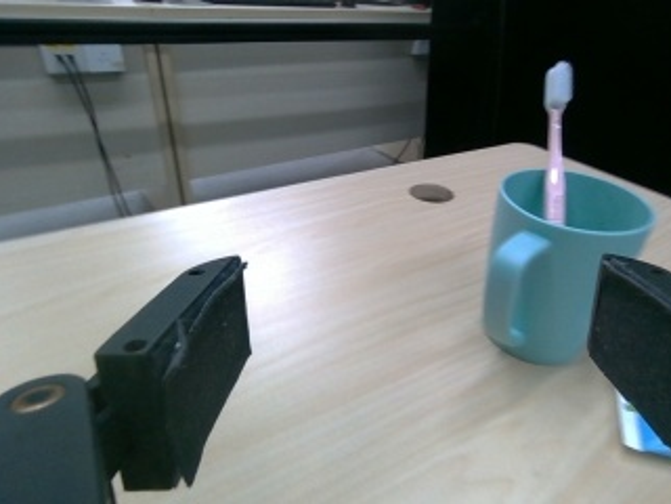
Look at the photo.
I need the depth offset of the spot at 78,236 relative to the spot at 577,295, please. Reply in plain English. The spot at 78,236 sits deeper in the scene than the spot at 577,295, by 15.8 centimeters.
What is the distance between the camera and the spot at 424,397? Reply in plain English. The depth of the spot at 424,397 is 25.4 centimeters.
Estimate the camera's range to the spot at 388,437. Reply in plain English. Looking through the camera, the spot at 388,437 is about 23.3 centimeters away.
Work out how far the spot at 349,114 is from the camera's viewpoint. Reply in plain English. The estimated depth of the spot at 349,114 from the camera is 165.5 centimeters.
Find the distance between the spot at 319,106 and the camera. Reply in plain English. The image puts the spot at 319,106 at a depth of 158.1 centimeters.
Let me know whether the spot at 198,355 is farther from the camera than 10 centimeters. Nope
